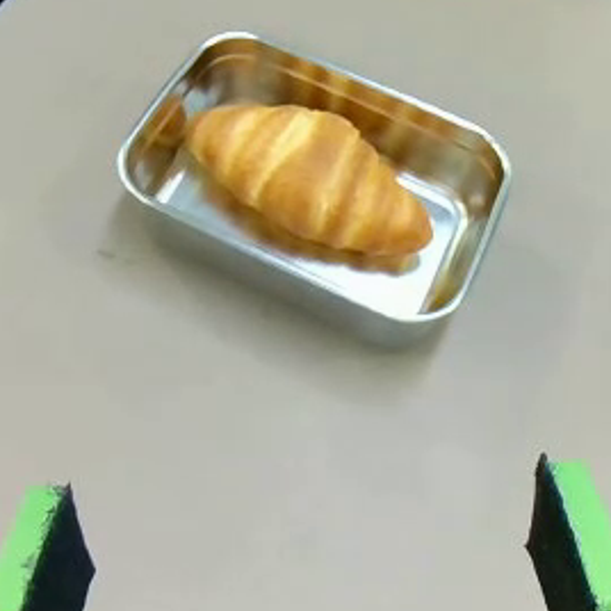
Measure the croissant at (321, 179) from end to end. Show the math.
True size ≈ 13.8 cm
Opposite edges: (214, 108), (423, 247)
Size in pixels = √((423 - 214)² + (247 - 108)²) = 251 px
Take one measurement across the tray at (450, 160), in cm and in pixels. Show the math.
True size ≈ 12.5 cm
Opposite edges: (262, 284), (364, 80)
Size in pixels = √((364 - 262)² + (284 - 80)²) = 228 px
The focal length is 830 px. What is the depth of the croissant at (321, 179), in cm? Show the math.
Distance from the camera = focal length × true size / size in pixels = 830 × 13.8 / 251 = 45.6 cm
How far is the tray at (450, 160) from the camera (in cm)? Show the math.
Distance from the camera = focal length × true size / size in pixels = 830 × 12.5 / 228 = 45.5 cm
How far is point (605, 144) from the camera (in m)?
0.513
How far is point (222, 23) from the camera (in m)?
0.530
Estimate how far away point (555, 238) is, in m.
0.472
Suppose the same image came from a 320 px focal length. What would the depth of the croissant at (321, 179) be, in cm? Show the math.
Distance from the camera = focal length × true size / size in pixels = 320 × 13.8 / 251 = 17.6 cm
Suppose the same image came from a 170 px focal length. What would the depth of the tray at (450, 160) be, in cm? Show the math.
Distance from the camera = focal length × true size / size in pixels = 170 × 12.5 / 228 = 9.3 cm
